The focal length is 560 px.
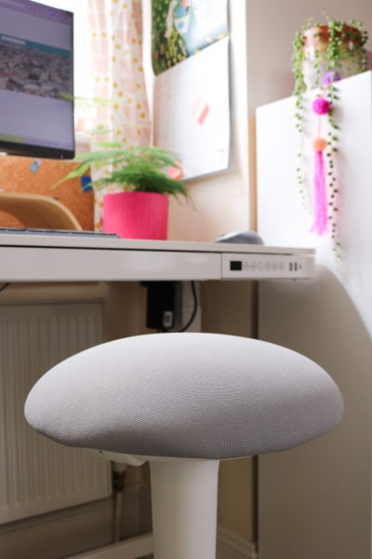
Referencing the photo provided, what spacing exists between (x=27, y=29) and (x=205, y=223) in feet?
2.27

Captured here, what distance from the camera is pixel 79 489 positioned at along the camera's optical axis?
1.59 metres

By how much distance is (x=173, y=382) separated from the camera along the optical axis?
1.83ft

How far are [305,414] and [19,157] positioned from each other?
1.30 metres

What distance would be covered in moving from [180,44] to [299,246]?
76 centimetres

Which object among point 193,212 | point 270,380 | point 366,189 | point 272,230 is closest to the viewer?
point 270,380

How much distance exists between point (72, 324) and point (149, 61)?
0.91 meters

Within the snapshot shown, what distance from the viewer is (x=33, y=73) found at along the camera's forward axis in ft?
4.39

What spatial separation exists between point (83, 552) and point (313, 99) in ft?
4.57

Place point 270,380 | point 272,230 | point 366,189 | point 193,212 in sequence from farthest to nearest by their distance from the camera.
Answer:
point 193,212
point 272,230
point 366,189
point 270,380

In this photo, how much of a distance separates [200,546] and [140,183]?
0.98 metres

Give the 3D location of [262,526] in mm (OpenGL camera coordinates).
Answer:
(202, -650, -1480)

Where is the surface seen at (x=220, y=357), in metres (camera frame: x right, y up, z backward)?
(0.04, -0.08, -0.60)

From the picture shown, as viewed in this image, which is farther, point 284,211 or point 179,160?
point 179,160

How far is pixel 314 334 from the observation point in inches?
54.1

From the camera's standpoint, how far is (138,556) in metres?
1.48

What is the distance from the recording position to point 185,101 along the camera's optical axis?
66.4 inches

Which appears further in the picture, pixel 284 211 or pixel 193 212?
pixel 193 212

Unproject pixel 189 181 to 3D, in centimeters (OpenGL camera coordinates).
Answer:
(1, 30, -171)

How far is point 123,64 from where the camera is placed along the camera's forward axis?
1.71m

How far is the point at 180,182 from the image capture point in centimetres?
158

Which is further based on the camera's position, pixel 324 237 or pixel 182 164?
pixel 182 164

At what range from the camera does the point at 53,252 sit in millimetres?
897
